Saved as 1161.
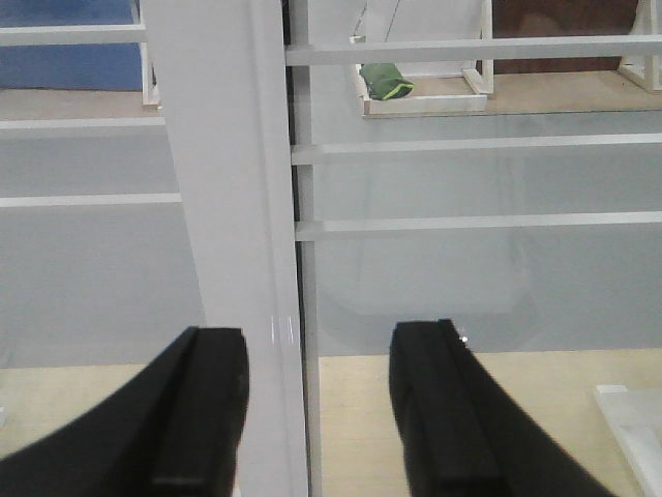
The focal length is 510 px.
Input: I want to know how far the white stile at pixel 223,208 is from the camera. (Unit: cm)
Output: roughly 36.5cm
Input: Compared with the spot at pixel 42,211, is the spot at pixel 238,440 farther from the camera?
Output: no
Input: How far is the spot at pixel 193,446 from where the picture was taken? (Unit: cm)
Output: roughly 8.0cm
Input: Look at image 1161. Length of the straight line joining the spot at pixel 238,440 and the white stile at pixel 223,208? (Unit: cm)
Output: roughly 26.6cm
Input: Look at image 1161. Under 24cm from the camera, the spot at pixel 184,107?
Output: no
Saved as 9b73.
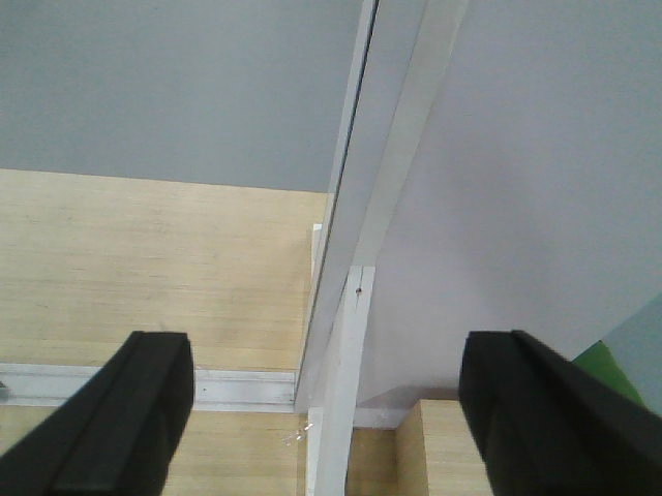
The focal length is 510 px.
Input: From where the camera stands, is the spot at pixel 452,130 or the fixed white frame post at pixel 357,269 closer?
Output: the spot at pixel 452,130
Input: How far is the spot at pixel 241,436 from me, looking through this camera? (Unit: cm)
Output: roughly 101.9cm
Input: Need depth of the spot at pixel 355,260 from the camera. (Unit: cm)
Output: roughly 59.6cm
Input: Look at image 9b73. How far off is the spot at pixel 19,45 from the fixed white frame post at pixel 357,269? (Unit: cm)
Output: roughly 152.3cm
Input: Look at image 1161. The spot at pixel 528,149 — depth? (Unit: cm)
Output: roughly 34.6cm
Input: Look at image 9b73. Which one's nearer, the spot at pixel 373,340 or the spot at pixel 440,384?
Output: the spot at pixel 373,340
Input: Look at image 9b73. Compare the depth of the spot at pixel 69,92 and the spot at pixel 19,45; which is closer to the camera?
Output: the spot at pixel 69,92
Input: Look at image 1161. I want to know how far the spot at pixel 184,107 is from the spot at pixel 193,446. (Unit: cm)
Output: roughly 27.9cm
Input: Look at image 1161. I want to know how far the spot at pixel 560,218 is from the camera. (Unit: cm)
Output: roughly 38.4cm
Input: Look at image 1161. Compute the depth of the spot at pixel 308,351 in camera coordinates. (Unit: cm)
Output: roughly 46.9cm
